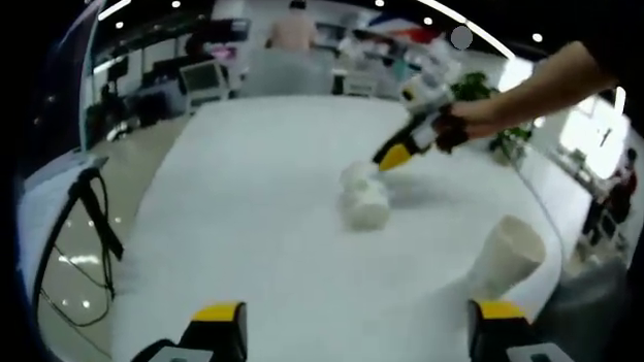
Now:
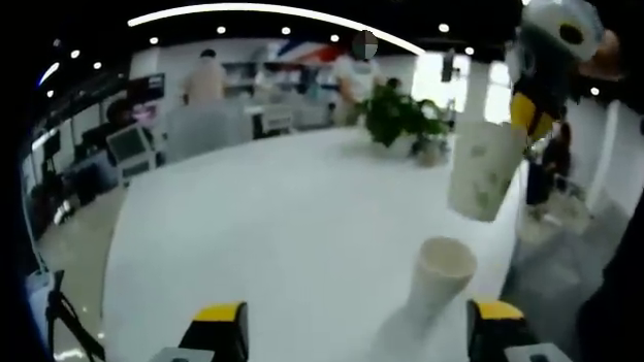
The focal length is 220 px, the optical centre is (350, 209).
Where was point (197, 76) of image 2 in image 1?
[284, 25]
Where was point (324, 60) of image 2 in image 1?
[415, 40]
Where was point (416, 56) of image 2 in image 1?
[506, 59]
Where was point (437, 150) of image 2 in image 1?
[514, 151]
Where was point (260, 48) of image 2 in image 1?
[351, 15]
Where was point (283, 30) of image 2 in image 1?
[376, 2]
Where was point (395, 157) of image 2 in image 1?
[472, 147]
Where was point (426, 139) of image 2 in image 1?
[507, 137]
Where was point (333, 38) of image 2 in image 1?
[427, 21]
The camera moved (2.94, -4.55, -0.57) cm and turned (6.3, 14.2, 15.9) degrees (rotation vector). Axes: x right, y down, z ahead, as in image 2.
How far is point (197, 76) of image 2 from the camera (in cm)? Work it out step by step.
Same point in image 1: (284, 25)
Lens distortion: too large to triangulate
Estimated depth ~ 151.2 cm
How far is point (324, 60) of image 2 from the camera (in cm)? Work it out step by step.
Same point in image 1: (415, 40)
Lens distortion: too large to triangulate
Estimated depth ~ 469.4 cm
